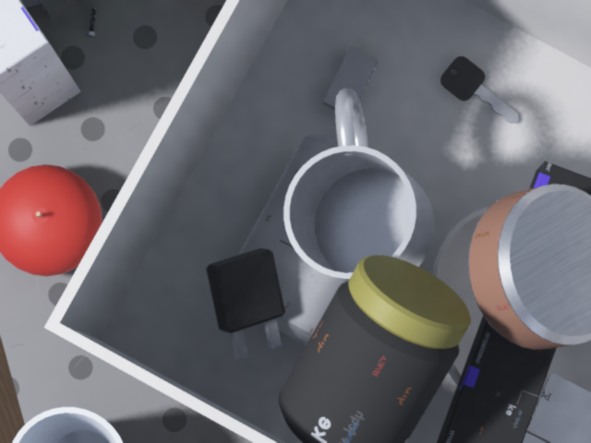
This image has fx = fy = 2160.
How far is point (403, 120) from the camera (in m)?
1.313
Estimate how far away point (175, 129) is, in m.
1.129
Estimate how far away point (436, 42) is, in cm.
131.8
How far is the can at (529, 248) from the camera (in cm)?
114.1
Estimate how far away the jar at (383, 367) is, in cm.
111.2
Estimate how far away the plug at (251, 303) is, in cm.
125.7
